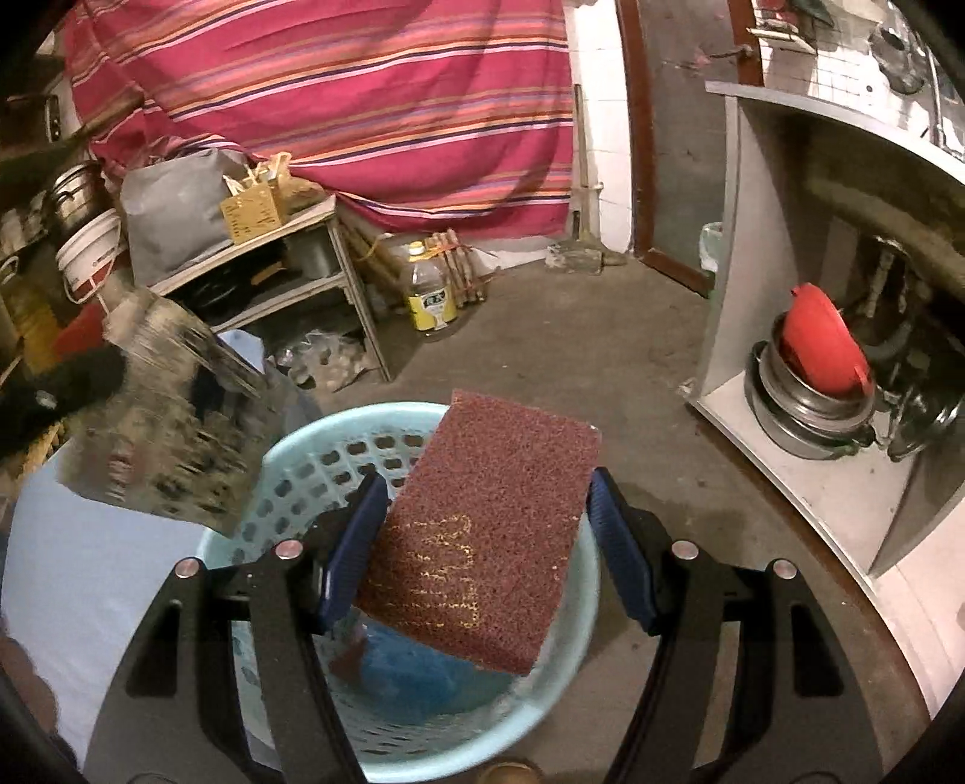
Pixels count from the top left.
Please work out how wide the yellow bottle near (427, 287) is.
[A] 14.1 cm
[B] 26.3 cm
[A] 14.1 cm
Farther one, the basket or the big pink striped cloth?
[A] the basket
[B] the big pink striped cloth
[B] the big pink striped cloth
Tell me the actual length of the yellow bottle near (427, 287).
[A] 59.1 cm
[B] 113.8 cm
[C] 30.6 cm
[C] 30.6 cm
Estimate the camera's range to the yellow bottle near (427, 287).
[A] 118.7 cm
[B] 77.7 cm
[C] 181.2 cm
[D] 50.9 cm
[A] 118.7 cm
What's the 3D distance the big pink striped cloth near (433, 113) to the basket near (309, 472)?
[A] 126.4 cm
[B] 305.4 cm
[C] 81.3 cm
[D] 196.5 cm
[A] 126.4 cm
